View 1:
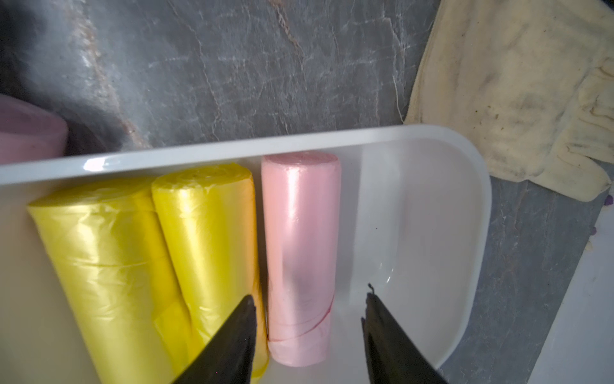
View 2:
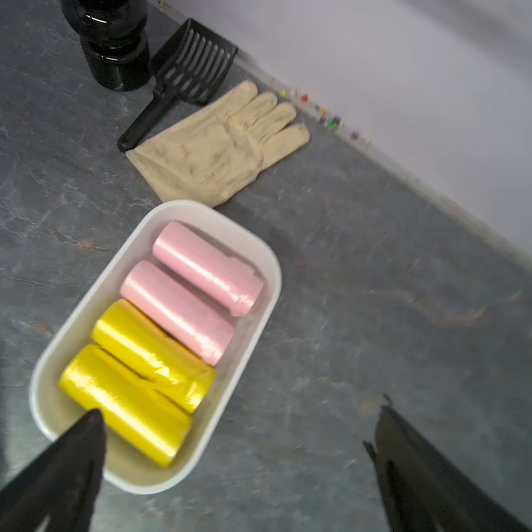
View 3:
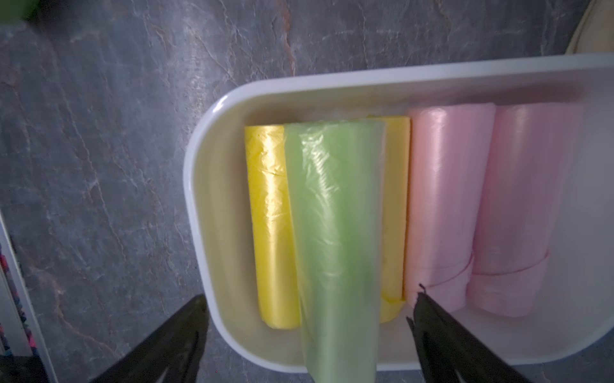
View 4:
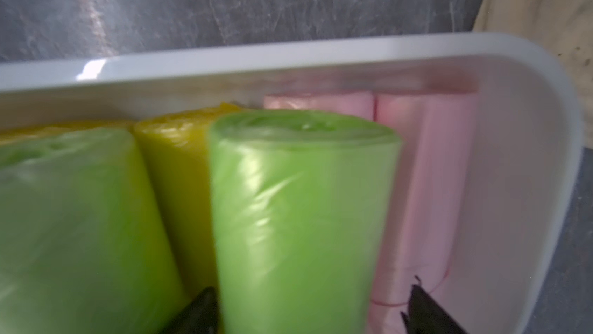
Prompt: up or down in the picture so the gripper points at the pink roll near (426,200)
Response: Up.

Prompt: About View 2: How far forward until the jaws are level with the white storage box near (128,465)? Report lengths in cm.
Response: 9.8 cm.

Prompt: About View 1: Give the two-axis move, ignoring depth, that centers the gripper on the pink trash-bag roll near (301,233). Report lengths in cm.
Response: Left: 0.4 cm and up: 2.0 cm.

